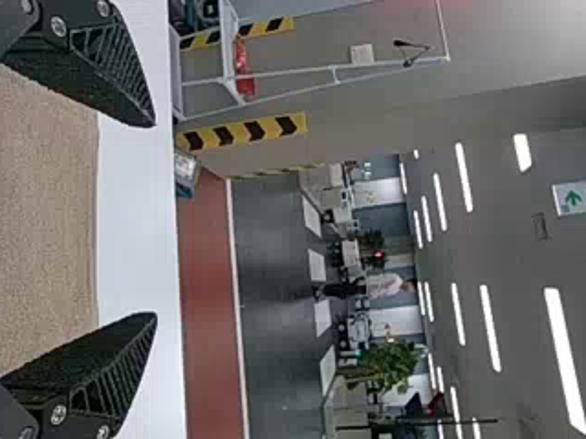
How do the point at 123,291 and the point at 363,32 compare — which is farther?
the point at 363,32

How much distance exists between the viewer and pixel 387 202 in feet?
35.219

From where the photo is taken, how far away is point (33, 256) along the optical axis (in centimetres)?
32.5

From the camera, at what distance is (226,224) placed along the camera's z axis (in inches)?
128.06

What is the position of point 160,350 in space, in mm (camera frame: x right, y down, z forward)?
(-164, 163, 500)

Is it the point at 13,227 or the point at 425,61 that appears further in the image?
the point at 425,61

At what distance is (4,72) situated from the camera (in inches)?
12.55

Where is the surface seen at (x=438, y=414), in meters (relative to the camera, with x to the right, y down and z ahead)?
(2.197, 2.943, 5.878)

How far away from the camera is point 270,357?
3.903 metres

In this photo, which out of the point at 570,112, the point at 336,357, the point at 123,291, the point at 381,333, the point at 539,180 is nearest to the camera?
the point at 123,291

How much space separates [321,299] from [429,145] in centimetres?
522.1

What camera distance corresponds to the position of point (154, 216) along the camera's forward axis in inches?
20.78

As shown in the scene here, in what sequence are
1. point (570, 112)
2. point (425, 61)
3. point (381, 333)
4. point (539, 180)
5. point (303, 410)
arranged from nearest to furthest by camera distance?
point (425, 61)
point (570, 112)
point (539, 180)
point (303, 410)
point (381, 333)

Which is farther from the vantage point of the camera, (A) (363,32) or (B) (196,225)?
(B) (196,225)

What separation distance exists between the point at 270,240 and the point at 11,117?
4.156 meters

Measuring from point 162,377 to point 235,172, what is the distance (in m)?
2.549

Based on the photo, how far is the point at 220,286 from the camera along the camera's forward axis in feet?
9.823

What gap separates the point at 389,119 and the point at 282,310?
9.556ft

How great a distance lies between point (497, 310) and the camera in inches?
212.92

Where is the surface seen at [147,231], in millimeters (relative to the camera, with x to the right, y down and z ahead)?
(-183, 15, 508)

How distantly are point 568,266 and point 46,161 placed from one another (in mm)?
3889

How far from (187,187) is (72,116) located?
6.289 ft

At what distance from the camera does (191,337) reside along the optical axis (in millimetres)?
2477
